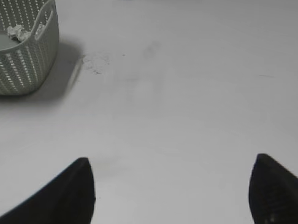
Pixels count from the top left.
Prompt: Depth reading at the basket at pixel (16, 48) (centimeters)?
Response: 32.7

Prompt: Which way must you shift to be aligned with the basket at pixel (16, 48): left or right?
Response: left

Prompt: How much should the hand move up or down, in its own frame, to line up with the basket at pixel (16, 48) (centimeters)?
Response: up 0.6

